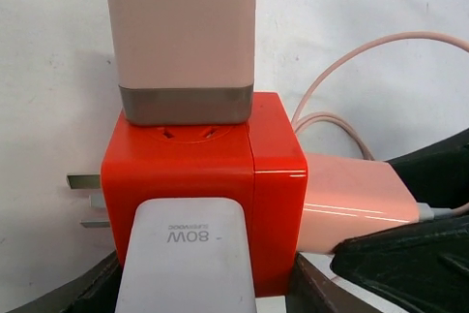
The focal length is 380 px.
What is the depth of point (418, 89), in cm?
36.5
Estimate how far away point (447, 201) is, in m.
0.173
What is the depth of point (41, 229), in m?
0.152
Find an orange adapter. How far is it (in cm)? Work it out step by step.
Pixel: (250, 163)
Opposite edges: (102, 194), (305, 194)
Span in pixels = 305 - 102 = 203 px
Actual span ~ 5.8 cm
Depth = focal length * actual span / span in pixels = 380 * 5.8 / 203 = 10.9 cm
